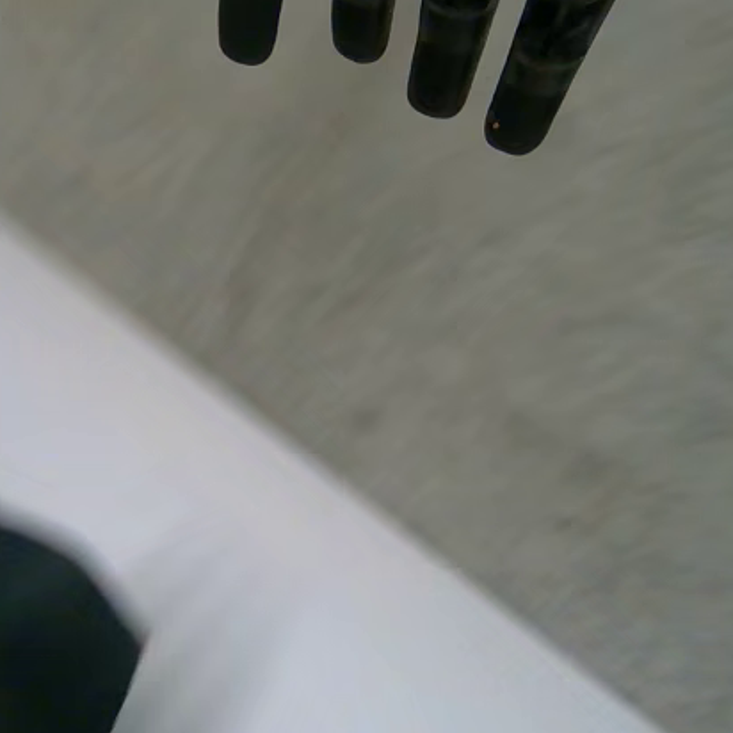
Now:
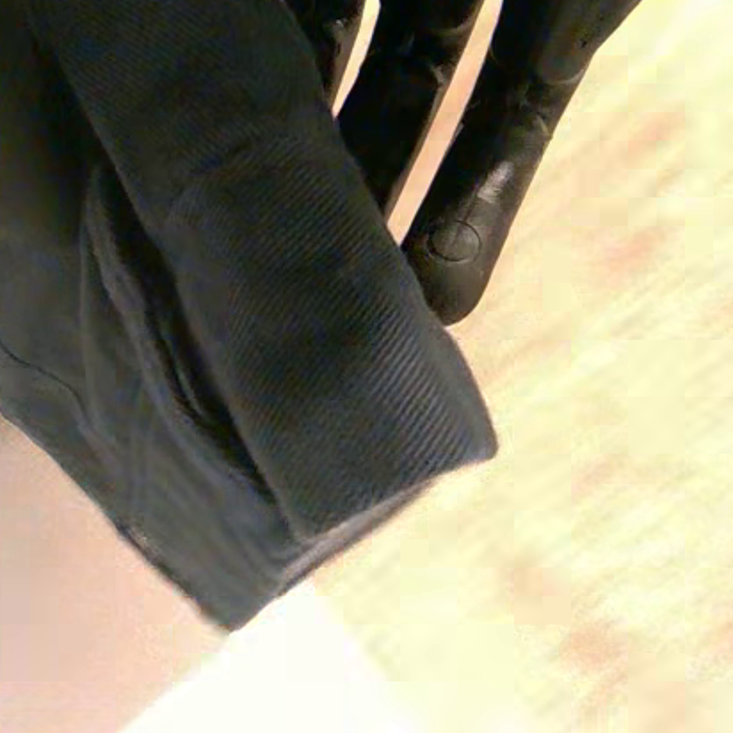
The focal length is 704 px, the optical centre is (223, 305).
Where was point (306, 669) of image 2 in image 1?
[361, 543]
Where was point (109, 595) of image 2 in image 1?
[188, 519]
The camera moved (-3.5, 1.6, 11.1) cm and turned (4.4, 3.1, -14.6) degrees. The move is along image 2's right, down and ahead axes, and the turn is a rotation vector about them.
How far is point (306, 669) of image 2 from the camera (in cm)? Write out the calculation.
Same point in image 1: (361, 543)
Lens distortion: small
Corrected for the turn = (361, 543) rotated by (-4.4, -3.1, 14.6) degrees = (253, 626)
Disparity in x = 253 - 306 = -53 px
Pixels from centre = 253 - 223 = 30 px
Depth = (focal length * move right - pixels from centre * move ahead) / disparity = (704 * (-3.5) - 30 * 11.1) / (-53) = (-2464 - 333) / (-53) = -2797 / (-53) = 52.8 cm
